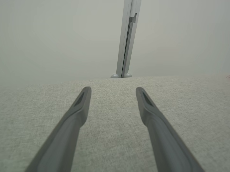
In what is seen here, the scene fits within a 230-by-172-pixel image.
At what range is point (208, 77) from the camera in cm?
28.1

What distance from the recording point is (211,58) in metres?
0.669

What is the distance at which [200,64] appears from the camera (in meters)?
0.675

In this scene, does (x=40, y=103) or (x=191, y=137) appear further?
(x=40, y=103)

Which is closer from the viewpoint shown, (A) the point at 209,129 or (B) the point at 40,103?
(A) the point at 209,129

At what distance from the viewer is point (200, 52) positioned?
62.3 centimetres

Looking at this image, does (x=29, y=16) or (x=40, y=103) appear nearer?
(x=40, y=103)

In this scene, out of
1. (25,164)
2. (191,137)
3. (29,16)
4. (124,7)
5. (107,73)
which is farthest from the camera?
(107,73)

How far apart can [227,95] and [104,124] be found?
8.85 inches

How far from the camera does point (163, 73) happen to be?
0.637 m

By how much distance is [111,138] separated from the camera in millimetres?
114

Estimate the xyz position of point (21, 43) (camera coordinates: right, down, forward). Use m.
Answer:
(-0.320, -0.146, 0.391)

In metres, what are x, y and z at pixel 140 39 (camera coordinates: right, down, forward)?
(0.111, -0.205, 0.503)

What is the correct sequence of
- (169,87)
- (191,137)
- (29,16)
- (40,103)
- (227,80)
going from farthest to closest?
1. (29,16)
2. (227,80)
3. (169,87)
4. (40,103)
5. (191,137)

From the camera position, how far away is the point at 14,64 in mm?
419

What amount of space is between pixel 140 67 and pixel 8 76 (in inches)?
21.73

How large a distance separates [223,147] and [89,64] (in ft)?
1.540

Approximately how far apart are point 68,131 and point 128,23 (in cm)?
48.8

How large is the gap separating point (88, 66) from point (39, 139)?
0.417 m

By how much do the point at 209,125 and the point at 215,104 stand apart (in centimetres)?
6.0

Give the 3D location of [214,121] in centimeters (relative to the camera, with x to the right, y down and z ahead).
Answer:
(12.3, 4.5, 14.1)

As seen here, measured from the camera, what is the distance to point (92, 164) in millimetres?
93
